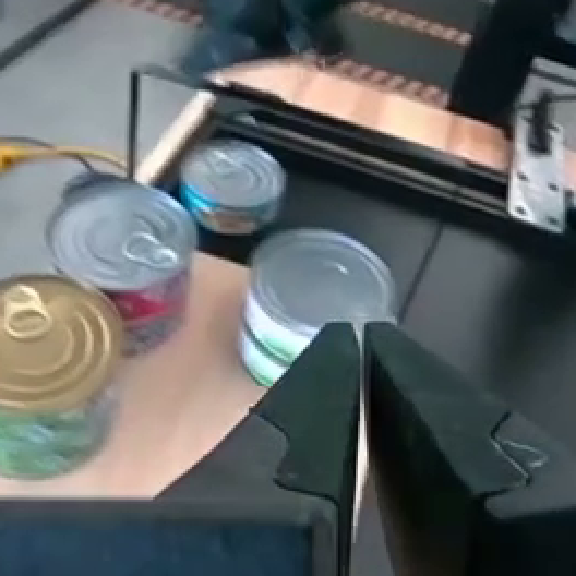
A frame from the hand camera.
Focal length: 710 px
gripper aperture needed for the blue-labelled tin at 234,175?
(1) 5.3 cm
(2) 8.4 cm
2
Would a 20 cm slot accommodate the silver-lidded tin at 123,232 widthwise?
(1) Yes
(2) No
1
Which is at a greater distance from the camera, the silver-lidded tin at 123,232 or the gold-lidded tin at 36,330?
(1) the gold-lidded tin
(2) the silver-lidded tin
2
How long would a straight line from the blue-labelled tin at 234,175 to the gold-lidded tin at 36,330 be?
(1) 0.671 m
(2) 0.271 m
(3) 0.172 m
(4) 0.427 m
2
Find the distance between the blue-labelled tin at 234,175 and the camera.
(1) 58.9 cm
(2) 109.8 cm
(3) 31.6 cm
1
